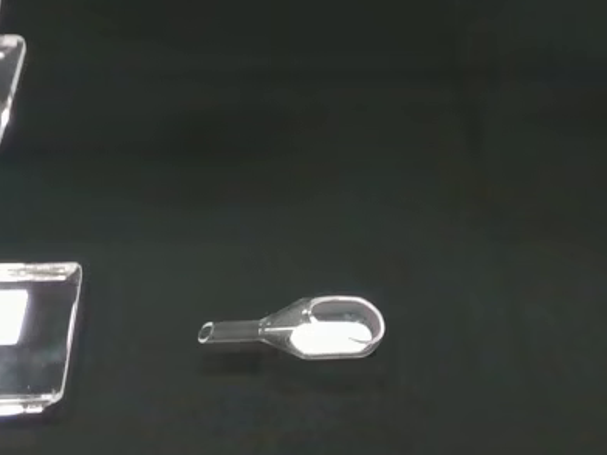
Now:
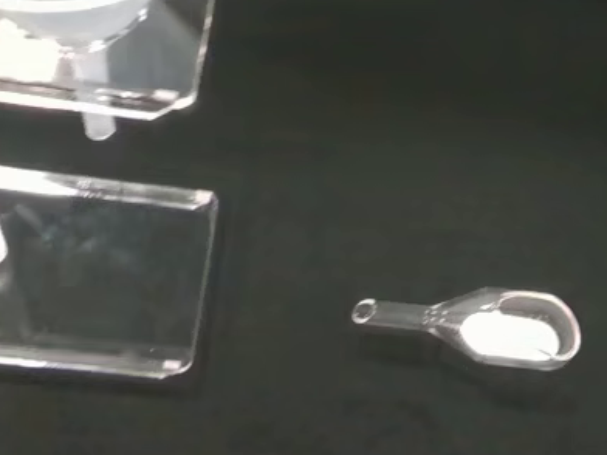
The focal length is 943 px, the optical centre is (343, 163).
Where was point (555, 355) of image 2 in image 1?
[367, 345]
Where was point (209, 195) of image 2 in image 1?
[75, 266]
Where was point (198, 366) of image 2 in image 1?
[69, 397]
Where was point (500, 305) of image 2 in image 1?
[314, 310]
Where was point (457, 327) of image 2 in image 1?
[285, 334]
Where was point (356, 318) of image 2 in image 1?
[200, 339]
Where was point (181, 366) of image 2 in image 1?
[53, 397]
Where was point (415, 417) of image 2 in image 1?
[254, 409]
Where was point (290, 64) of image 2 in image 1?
[141, 159]
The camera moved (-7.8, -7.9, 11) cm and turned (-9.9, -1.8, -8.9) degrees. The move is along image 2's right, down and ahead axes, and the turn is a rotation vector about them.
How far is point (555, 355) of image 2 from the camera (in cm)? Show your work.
In image 1: (367, 345)
Lens distortion: small
Corrected for the turn = (367, 345) rotated by (9.9, 1.8, 8.9) degrees = (380, 184)
Disparity in x = 380 − 555 = -175 px
Pixels from centre = 380 − 343 = 37 px
Depth = (focal length × move right − pixels from centre × move ahead) ÷ disparity = (943 × (-7.8) − 37 × 11) ÷ (-175) = (-7355.4 − 407) ÷ (-175) = -7762.4 ÷ (-175) = 44.4 cm
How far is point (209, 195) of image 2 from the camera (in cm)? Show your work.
In image 1: (75, 266)
Lens distortion: small
Corrected for the turn = (75, 266) rotated by (9.9, 1.8, 8.9) degrees = (107, 63)
Disparity in y = 63 − 195 = -132 px
Pixels from centre = 63 − 163 = -100 px
Depth = (focal length × move down − pixels from centre × move ahead) ÷ disparity = (943 × (-7.9) − (-100) × 11) ÷ (-132) = (-7449.7 − (-1100)) ÷ (-132) = -6349.7 ÷ (-132) = 48.1 cm
